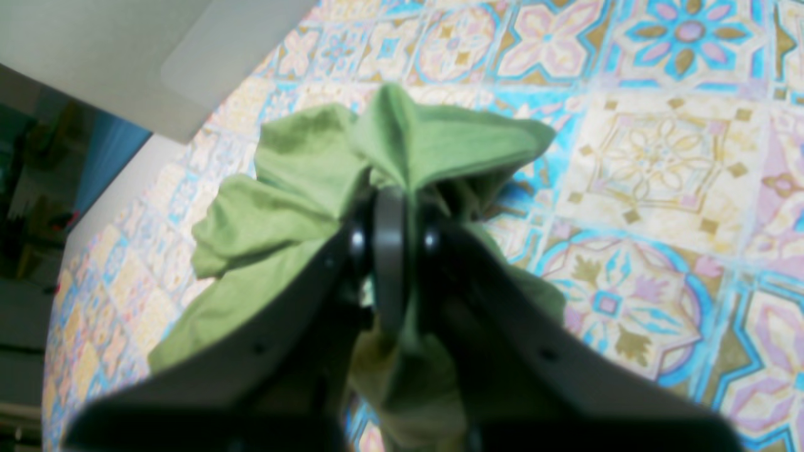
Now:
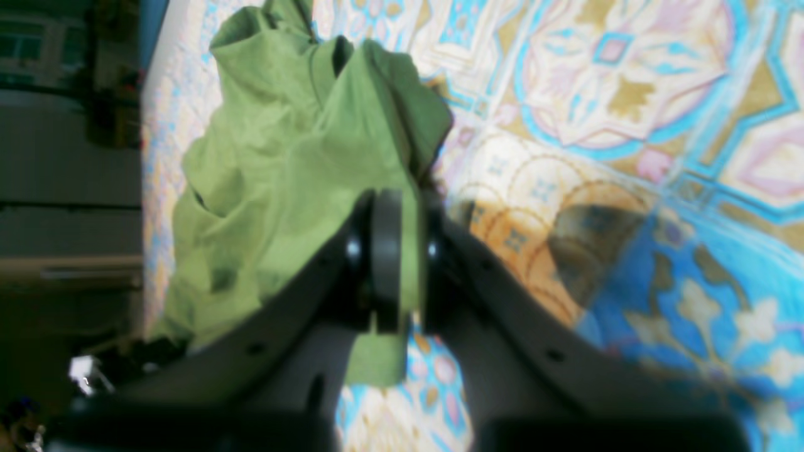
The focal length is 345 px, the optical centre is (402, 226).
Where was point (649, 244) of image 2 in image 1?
out of view
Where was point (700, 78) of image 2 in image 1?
[683, 340]
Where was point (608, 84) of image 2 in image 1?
[612, 330]
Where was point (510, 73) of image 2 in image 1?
hidden
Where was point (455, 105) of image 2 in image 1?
hidden
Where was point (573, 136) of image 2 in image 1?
hidden
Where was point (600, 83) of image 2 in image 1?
[605, 327]
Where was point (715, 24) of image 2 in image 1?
[683, 300]
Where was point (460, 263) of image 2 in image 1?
on the gripper
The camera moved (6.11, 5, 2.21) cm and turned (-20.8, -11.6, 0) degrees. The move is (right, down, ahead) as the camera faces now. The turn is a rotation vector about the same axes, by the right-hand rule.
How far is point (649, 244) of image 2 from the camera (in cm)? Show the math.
Same point in image 1: out of view, so can't triangulate
Depth ~ 13.2 cm
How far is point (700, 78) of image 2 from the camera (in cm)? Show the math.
Same point in image 1: (683, 340)
Lens distortion: small
Corrected for the turn = (683, 340) rotated by (20.8, 11.6, 0) degrees = (801, 220)
Shift in y = 220 - 78 = 142 px
Pixels from centre = 220 - 226 = -6 px
Depth = (focal length * move down - pixels from centre * move ahead) / shift = (345 * 5 - (-6) * 2.21) / 142 = (1725 - (-13.26)) / 142 = 1738.26 / 142 = 12.2 cm
